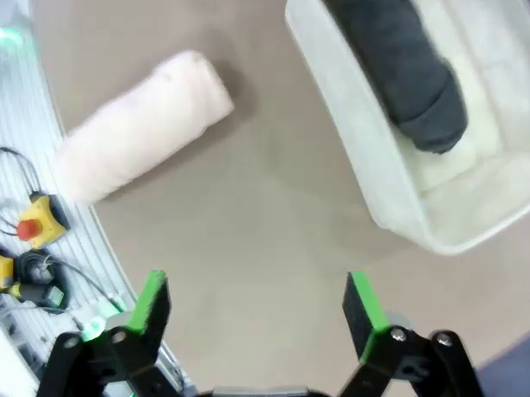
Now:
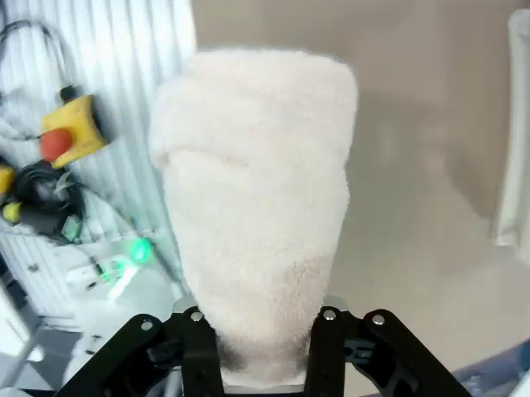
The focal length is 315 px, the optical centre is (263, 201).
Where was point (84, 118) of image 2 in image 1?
[44, 211]
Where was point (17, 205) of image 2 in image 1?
[19, 284]
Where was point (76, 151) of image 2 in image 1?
[44, 235]
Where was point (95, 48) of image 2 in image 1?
[48, 159]
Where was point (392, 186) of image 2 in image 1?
[226, 202]
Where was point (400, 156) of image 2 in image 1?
[221, 174]
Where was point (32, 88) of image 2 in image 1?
[16, 196]
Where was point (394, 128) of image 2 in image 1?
[206, 154]
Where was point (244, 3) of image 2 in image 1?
[87, 106]
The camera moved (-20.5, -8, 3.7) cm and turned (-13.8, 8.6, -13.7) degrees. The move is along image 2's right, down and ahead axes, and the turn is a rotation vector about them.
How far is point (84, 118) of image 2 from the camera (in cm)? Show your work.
Match in image 1: (44, 211)
Lens distortion: too large to triangulate
Depth ≈ 35.3 cm
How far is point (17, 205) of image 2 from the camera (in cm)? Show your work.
Match in image 1: (19, 284)
Lens distortion: too large to triangulate
Depth ≈ 41.3 cm
